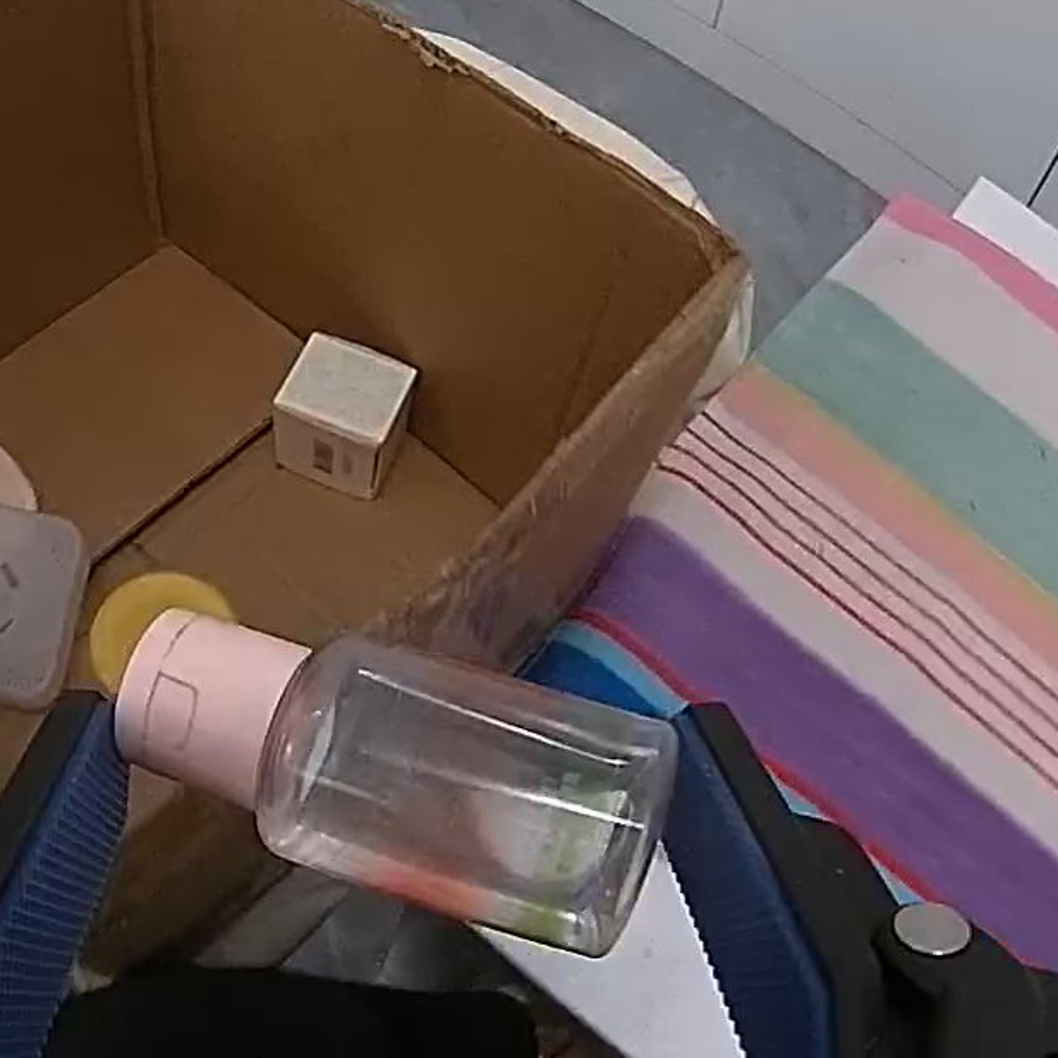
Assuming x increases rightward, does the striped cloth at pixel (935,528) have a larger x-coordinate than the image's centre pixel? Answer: Yes
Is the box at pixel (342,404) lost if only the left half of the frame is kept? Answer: No
